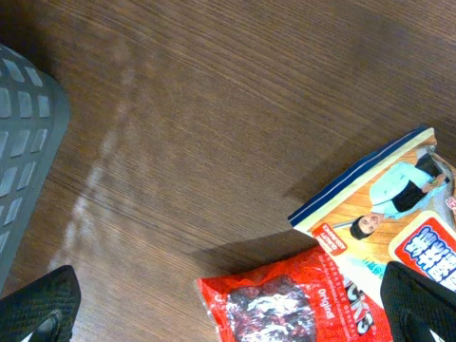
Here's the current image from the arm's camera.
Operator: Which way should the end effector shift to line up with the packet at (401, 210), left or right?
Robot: right
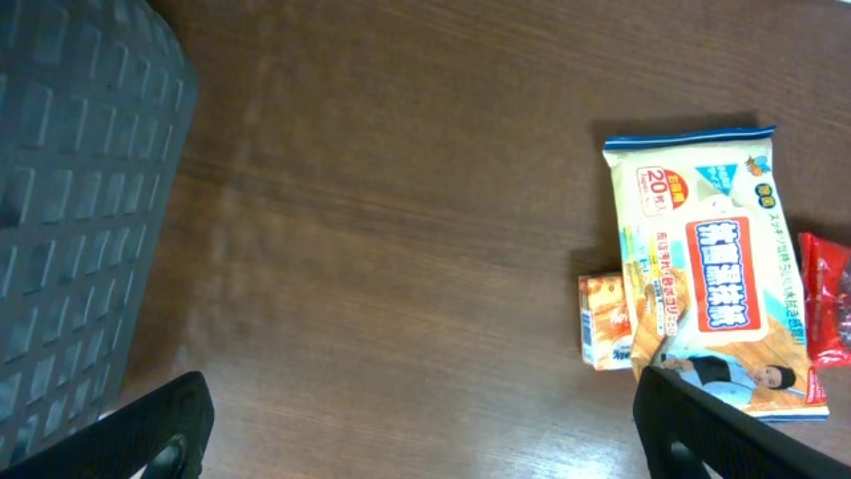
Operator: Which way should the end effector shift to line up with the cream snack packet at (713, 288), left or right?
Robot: right
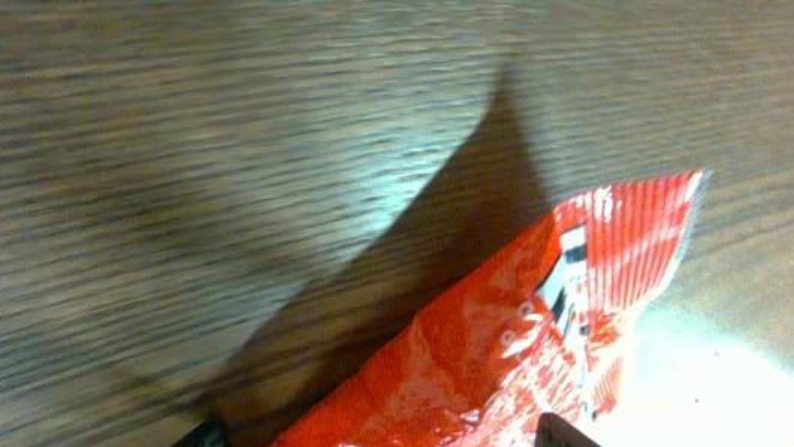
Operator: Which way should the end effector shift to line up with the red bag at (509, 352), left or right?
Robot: right
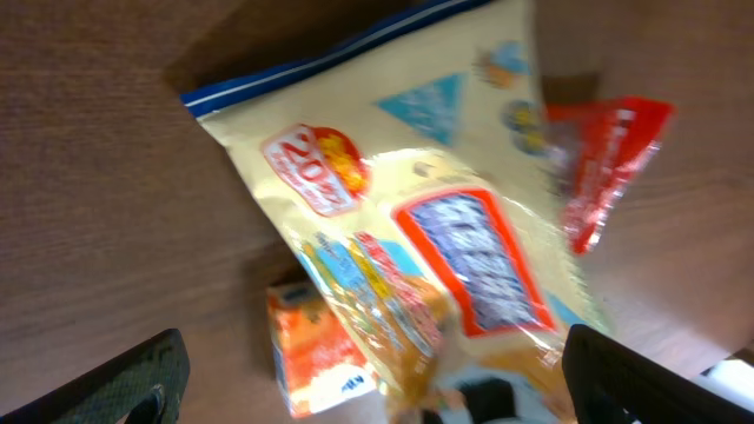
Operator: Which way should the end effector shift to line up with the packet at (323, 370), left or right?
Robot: left
